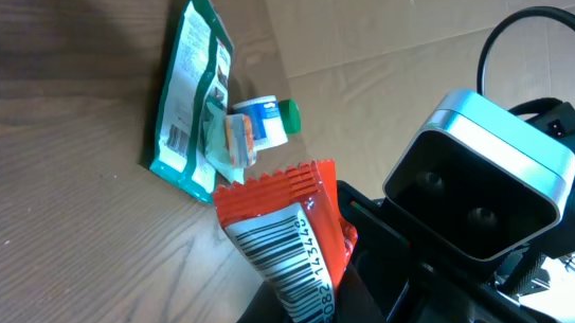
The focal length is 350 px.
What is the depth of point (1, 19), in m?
0.251
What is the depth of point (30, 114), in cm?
25.8
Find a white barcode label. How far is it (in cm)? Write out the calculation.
Location: (273, 238)
Edges: (261, 216), (332, 314)
Apparent size = √((332 - 261)² + (314 - 216)²) = 121 px
Actual size ≈ 2.3 cm
Depth = focal length · actual size / apparent size = 350 · 2.3 / 121 = 6.7 cm
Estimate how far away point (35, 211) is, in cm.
24.9
